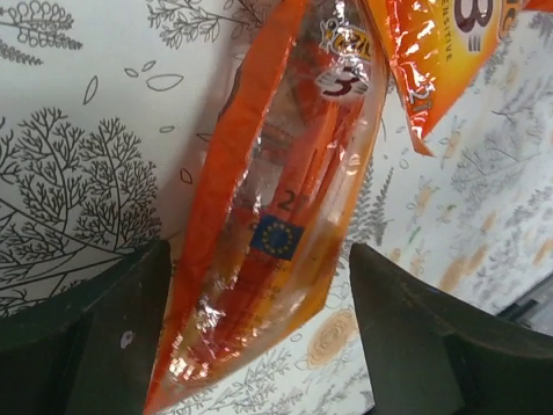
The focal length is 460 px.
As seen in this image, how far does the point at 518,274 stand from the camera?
0.526 metres

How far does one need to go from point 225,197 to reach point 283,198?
0.017 meters

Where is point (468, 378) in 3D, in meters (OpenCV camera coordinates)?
(0.027, 0.024, 0.066)

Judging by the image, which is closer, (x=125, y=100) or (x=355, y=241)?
(x=125, y=100)

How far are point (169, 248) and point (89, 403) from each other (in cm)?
6.9

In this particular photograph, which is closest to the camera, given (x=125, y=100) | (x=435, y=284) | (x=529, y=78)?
(x=125, y=100)

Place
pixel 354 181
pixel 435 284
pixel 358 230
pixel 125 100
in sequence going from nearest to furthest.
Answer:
pixel 125 100, pixel 354 181, pixel 358 230, pixel 435 284

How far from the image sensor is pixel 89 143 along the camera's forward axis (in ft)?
0.389

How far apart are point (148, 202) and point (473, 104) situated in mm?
201

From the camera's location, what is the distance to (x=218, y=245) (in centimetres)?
13.2

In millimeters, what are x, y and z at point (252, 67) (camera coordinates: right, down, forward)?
(-7, -40, 130)

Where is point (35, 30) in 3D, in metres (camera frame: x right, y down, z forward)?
(-0.054, -0.040, 0.099)

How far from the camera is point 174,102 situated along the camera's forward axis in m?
0.130

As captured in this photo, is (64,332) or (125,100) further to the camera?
(125,100)

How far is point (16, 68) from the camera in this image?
0.326ft

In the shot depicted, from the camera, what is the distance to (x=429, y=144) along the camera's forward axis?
0.803ft

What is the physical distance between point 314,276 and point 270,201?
0.105 feet

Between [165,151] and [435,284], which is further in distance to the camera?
[435,284]

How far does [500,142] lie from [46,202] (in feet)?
0.957

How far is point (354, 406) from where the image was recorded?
1.132ft

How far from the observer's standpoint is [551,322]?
840 millimetres

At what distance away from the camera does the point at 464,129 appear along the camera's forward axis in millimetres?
265

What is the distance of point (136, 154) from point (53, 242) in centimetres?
3.3
